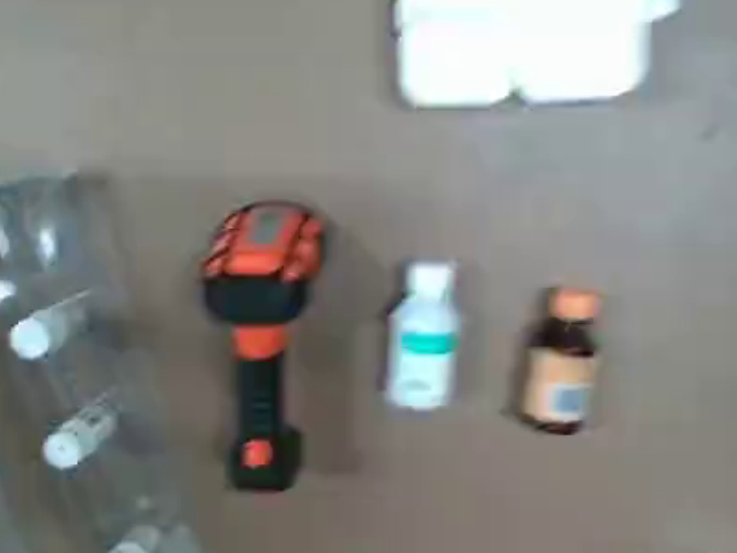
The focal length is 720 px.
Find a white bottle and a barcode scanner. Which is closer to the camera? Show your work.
White bottle: pixel (422, 341), depth ≈ 49.3 cm
Barcode scanner: pixel (264, 260), depth ≈ 42.9 cm
Compare the depths: 42.9 < 49.3
Closer: barcode scanner
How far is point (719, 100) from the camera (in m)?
0.477
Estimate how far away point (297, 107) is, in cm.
49.3
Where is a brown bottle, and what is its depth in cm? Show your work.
Location: (562, 347)
Opposite edges: (550, 432), (572, 292)
Span in the image = √((572 - 550)² + (432 - 292)²) = 142 px
Real span ≈ 10.1 cm
Distance from the camera = focal length · real span / span in the image = 720 · 10.1 / 142 = 51.2 cm
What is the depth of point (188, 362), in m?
0.551
